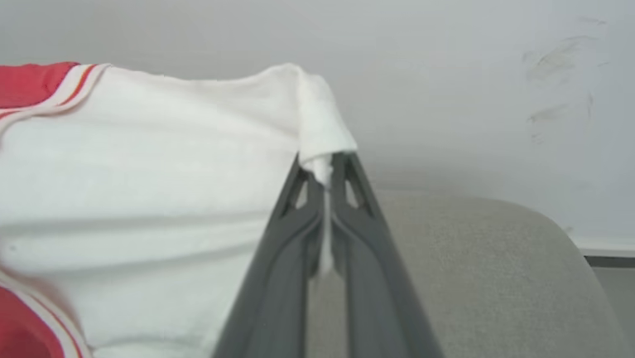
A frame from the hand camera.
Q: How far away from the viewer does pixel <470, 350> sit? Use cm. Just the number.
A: 35.3
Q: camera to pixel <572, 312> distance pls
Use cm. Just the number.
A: 38.9
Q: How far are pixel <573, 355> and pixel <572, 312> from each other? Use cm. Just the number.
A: 4.5
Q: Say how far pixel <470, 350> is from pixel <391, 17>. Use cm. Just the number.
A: 35.8
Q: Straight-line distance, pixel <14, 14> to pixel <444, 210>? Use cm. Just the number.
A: 57.1
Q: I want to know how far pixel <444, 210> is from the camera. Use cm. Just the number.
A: 46.7
